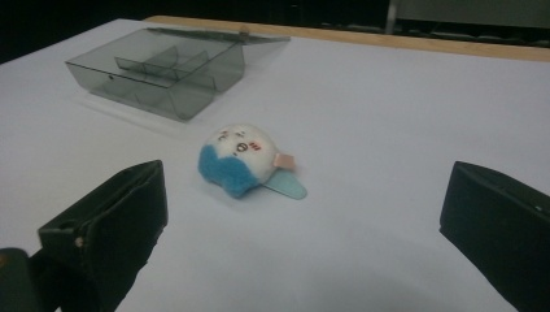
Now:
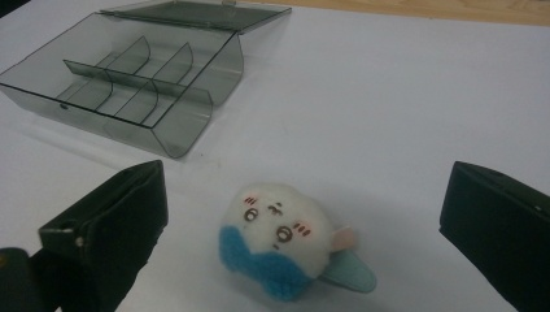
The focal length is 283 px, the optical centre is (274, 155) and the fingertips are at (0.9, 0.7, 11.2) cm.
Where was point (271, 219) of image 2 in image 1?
[235, 139]
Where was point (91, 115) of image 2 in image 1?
[128, 81]
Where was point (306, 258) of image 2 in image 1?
[254, 162]
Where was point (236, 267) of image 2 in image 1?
[207, 170]
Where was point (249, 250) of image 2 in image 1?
[217, 156]
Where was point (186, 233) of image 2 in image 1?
[178, 162]
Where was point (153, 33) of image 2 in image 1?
[183, 46]
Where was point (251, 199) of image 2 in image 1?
[225, 131]
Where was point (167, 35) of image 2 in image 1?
[192, 48]
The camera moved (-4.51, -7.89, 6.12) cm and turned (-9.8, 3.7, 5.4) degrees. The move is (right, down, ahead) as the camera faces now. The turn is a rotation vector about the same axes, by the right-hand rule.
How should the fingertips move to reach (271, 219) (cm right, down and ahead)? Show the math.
Same point in image 1: (235, 139)
Lens distortion: small
Without the rotation = (235, 139) rotated by (9.8, -3.7, -5.4) degrees = (211, 94)
Parallax in y = 94 - 219 = -125 px
Pixels from centre = 94 - 155 = -61 px
Depth = (focal length × move down - pixels from centre × move ahead) / parallax = (283 × (-7.89) - (-61) × 6.12) / (-125) = (-2232.87 - (-373.32)) / (-125) = -1859.55 / (-125) = 14.9 cm
Right of the camera = (x - centre x) × depth / focal length = (271 - 274) × 14.9 / 283 = -0.2 cm
Down from the camera = (y - centre y) × depth / focal length = (219 - 155) × 14.9 / 283 = 3.4 cm
Offset = (right, down, depth) - fingertips = (-0.2, 3.4, 14.9) - (0.9, 0.7, 11.2) = (-1.1, 2.7, 3.7) cm
Between the fingers? no
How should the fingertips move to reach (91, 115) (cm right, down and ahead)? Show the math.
Same point in image 1: (128, 81)
Lens distortion: small
Without the rotation = (128, 81) rotated by (9.8, -3.7, -5.4) degrees = (85, 39)
Parallax in y = 39 - 115 = -76 px
Pixels from centre = 39 - 155 = -116 px
Depth = (focal length × move down - pixels from centre × move ahead) / parallax = (283 × (-7.89) - (-116) × 6.12) / (-76) = (-2232.87 - (-709.92)) / (-76) = -1522.95 / (-76) = 20.0 cm
Right of the camera ≈ -13.1 cm
Down from the camera ≈ -2.9 cm
Offset = (right, down, depth) - fingertips = (-13.1, -2.9, 20.0) - (0.9, 0.7, 11.2) = (-14.0, -3.6, 8.8) cm
Between the fingers? no
